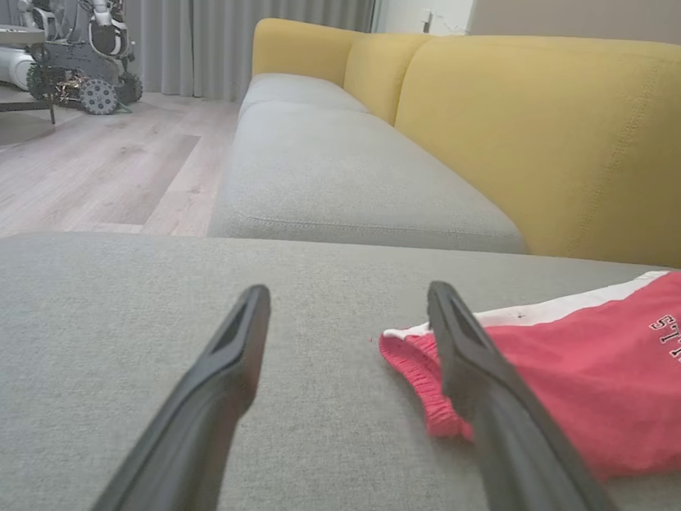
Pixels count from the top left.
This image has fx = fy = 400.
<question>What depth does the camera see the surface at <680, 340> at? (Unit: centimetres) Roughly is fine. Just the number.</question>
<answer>28</answer>
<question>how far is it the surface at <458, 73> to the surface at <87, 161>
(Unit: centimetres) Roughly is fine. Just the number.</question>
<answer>151</answer>
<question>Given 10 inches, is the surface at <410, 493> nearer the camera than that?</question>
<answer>Yes.</answer>
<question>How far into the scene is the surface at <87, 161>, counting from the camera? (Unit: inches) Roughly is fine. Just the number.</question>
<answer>66</answer>
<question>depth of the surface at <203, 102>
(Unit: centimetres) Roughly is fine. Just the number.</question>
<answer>321</answer>
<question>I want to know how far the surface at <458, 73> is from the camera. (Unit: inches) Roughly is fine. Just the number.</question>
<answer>45</answer>
